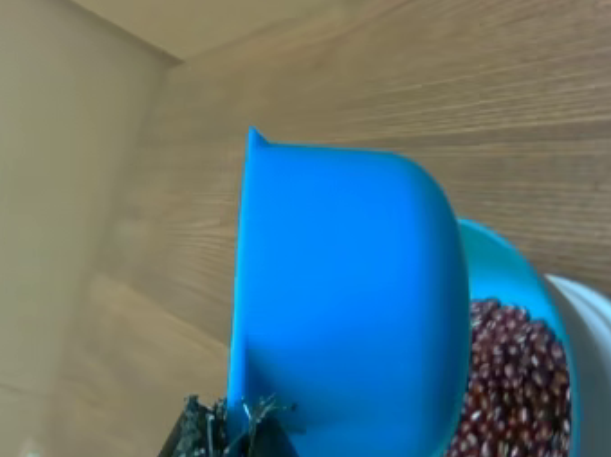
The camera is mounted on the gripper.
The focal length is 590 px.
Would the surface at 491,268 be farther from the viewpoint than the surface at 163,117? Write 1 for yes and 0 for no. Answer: 0
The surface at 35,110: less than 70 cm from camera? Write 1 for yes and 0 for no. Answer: 0
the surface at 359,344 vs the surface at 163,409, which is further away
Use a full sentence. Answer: Between the surface at 163,409 and the surface at 359,344, the one that lies farther from the camera is the surface at 163,409.
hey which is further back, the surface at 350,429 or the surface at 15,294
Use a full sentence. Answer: Between the surface at 15,294 and the surface at 350,429, the one that lies farther from the camera is the surface at 15,294.
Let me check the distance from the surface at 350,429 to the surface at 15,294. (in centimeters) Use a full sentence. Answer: The 3D distance between the surface at 350,429 and the surface at 15,294 comes to 94.1 cm.
